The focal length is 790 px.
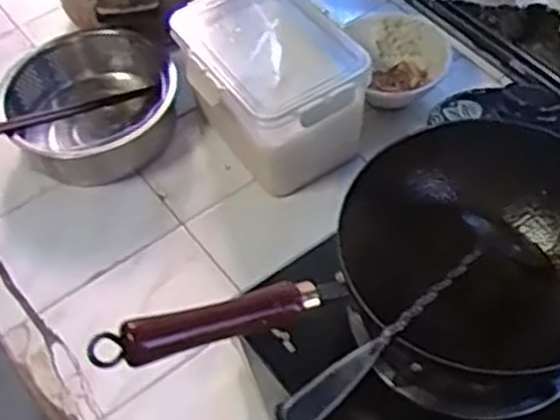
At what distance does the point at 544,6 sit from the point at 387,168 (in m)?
0.360

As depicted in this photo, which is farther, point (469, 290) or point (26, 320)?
point (26, 320)

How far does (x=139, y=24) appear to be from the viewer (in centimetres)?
97.4

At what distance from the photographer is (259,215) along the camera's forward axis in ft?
2.967

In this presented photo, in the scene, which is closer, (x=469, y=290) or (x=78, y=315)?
(x=469, y=290)

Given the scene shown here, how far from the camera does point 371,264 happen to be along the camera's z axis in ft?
2.575

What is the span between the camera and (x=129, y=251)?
890mm

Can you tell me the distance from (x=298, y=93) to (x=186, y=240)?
8.31 inches

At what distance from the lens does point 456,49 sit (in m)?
1.010

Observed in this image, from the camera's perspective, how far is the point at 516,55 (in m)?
0.984

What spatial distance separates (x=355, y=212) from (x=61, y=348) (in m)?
0.338

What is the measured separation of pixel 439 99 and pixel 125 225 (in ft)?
1.306

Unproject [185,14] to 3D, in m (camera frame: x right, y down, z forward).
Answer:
(-0.107, -0.223, 0.906)

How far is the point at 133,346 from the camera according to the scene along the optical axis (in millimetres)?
568

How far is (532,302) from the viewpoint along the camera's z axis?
696 millimetres

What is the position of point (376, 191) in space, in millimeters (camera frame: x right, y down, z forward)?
(92, -18, 755)

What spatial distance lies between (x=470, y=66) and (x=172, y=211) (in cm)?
41.8

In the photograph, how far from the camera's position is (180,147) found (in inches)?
38.41

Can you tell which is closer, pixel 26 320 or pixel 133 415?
pixel 133 415

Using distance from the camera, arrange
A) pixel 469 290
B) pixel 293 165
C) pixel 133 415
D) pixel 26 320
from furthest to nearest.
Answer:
1. pixel 293 165
2. pixel 26 320
3. pixel 133 415
4. pixel 469 290

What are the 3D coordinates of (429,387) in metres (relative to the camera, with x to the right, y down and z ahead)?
(0.132, 0.158, 0.693)

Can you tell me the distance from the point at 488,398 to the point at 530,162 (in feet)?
0.730

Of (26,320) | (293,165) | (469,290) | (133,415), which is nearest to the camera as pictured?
(469,290)
